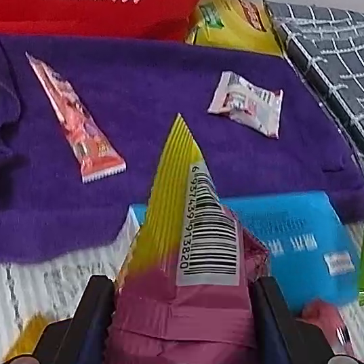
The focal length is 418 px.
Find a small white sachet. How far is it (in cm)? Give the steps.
Position in the image: (247, 104)
Edges: (214, 91), (280, 116)
Apparent size = √((280 - 214)² + (116 - 91)²) = 71 px
Actual size ≈ 7.4 cm
Depth = focal length · actual size / apparent size = 418 · 7.4 / 71 = 43.6 cm
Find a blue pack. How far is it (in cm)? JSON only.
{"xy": [297, 247], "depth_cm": 25.9}
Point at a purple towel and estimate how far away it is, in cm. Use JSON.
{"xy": [135, 143], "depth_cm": 35.5}
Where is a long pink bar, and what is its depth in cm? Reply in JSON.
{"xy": [73, 125], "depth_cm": 32.5}
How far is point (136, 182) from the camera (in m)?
0.328
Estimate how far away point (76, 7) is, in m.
0.359
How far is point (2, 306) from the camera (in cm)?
23.7
